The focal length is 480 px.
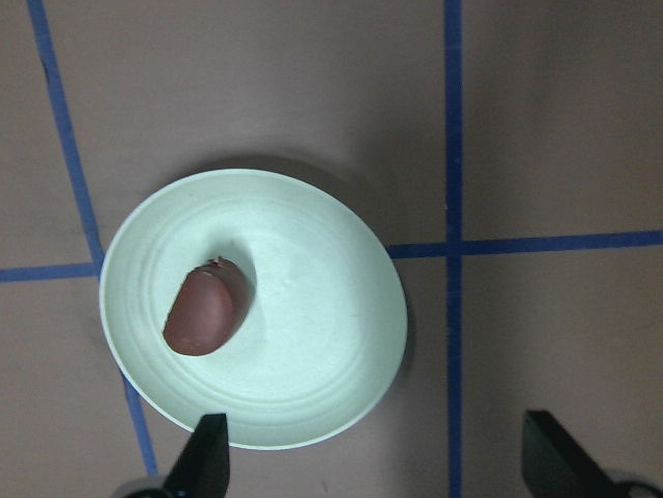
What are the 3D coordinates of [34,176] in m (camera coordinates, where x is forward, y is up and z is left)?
(0.320, 0.048, 0.196)

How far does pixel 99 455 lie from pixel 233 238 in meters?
0.23

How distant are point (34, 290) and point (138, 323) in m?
0.08

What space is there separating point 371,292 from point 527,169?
0.410 feet

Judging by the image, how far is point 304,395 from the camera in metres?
0.35

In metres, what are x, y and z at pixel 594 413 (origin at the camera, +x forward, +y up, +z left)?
(0.348, -0.119, -0.192)

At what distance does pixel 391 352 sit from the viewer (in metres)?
0.32

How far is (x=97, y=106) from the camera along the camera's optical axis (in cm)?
30.2

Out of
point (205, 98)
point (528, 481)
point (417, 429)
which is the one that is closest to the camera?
point (528, 481)

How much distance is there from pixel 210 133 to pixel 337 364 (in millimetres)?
179

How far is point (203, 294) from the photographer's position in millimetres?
294

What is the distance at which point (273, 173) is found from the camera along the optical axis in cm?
28.0

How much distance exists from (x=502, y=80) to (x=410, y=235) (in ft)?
0.35

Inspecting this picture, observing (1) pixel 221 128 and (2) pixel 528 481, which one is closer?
(2) pixel 528 481

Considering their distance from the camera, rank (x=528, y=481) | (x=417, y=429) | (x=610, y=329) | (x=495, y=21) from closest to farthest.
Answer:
1. (x=528, y=481)
2. (x=495, y=21)
3. (x=610, y=329)
4. (x=417, y=429)

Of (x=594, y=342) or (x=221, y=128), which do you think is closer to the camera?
(x=221, y=128)

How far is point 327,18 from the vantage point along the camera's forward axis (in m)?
0.28

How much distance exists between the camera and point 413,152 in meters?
0.30

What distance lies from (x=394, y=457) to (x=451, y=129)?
249 mm

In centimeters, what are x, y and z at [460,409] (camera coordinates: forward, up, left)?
(35.4, -11.9, -9.5)

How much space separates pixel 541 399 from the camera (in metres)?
0.35

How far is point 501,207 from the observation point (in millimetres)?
305

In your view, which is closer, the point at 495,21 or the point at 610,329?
the point at 495,21
